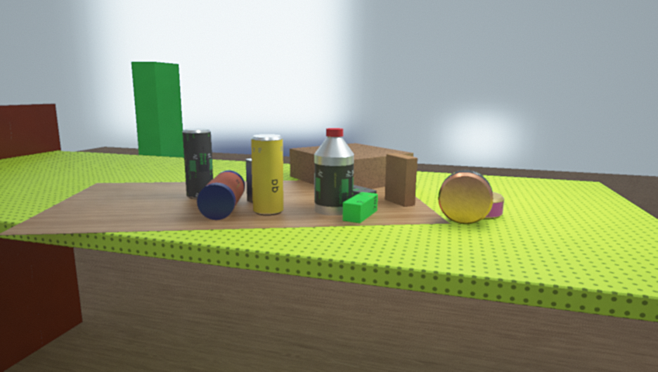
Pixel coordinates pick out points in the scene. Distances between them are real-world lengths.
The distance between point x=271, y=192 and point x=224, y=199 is 0.08m.
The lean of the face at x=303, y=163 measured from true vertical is 0 degrees.
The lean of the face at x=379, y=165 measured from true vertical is 0 degrees.
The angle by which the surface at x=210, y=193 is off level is 90 degrees.
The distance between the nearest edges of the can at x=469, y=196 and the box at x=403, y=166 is 0.08m.
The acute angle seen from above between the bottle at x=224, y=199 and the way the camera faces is 3 degrees.
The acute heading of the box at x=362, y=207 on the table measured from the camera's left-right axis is 65 degrees.
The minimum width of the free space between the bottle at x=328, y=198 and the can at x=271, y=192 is 0.05m.
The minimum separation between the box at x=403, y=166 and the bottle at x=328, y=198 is 0.09m.
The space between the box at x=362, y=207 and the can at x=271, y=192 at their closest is 0.11m.
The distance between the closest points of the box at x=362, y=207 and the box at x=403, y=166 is 0.06m.
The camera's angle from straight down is 77 degrees.
